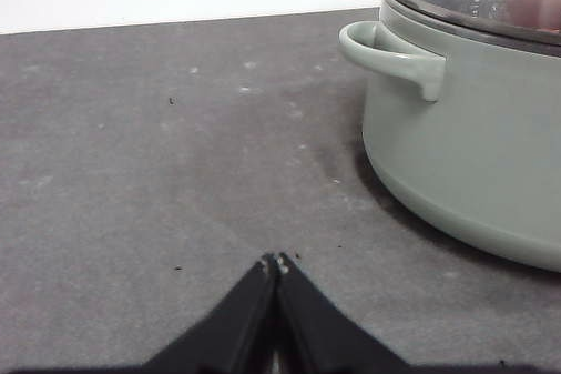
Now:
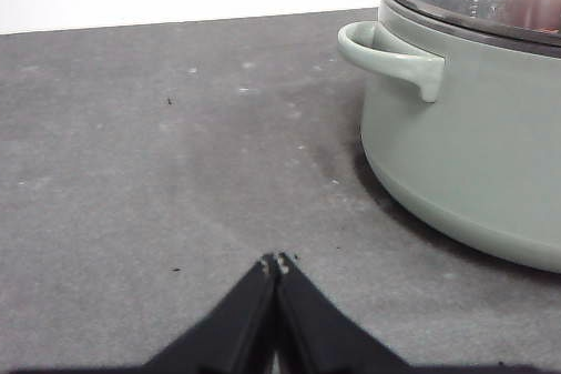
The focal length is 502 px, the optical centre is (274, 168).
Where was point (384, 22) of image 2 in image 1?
[385, 22]
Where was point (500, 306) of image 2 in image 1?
[501, 305]
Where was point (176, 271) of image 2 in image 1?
[178, 270]
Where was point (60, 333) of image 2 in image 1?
[62, 332]
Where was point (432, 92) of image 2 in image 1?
[434, 91]
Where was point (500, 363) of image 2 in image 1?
[501, 362]
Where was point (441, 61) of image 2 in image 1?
[443, 61]
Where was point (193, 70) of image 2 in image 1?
[194, 70]
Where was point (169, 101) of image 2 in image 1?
[170, 101]
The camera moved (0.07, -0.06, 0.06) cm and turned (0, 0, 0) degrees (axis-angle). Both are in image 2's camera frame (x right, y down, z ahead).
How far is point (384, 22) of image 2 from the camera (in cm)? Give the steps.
In image 1: (385, 22)
Lens distortion: small
With the camera's turn undone = (385, 22) rotated by (0, 0, 0) degrees = (385, 22)
Parallax in x = 385 - 384 = 1 px, too small to triangulate
Depth: about 29.9 cm
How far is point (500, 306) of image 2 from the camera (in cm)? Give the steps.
In image 1: (501, 305)
Lens distortion: small
With the camera's turn undone = (501, 305) rotated by (0, 0, 0) degrees = (501, 305)
Parallax in x = 501 - 500 = 1 px, too small to triangulate
Depth: about 27.4 cm
